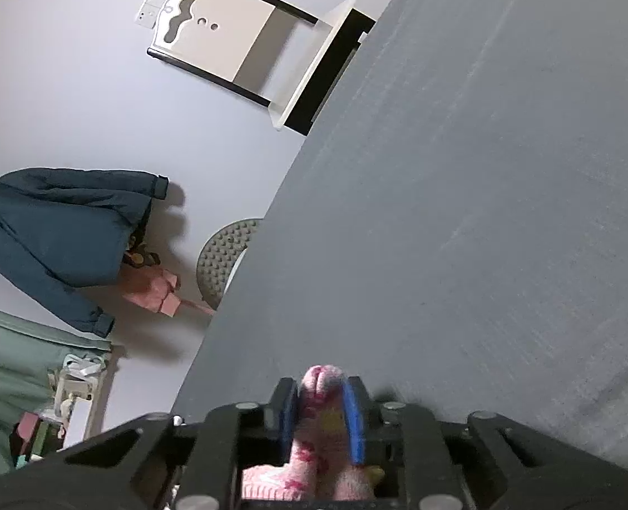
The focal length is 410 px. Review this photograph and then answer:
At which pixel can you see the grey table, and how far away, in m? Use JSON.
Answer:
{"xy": [534, 182], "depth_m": 0.125}

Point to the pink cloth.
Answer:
(318,438)

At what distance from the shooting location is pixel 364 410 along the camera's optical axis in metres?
0.092

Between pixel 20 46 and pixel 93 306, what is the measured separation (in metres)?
1.073

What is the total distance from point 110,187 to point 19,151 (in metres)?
0.475

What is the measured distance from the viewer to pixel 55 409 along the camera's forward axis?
1.171 m

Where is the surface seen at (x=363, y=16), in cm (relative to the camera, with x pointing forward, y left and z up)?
(95.2, -12.4, 63.2)

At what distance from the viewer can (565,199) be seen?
11.0 cm

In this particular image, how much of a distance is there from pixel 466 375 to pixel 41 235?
140.8 cm

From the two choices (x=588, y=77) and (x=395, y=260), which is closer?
(x=588, y=77)

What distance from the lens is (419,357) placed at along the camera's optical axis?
14.6 centimetres

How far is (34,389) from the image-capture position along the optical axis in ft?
4.120

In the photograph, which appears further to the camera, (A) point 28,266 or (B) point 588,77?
(A) point 28,266

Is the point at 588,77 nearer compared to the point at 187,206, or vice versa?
the point at 588,77

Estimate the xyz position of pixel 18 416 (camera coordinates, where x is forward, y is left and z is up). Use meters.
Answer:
(1.282, 1.234, -0.631)

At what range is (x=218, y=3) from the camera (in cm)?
120.8

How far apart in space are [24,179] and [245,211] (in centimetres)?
89.2

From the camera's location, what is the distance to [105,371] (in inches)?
49.17

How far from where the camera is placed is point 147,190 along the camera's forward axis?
1398 mm
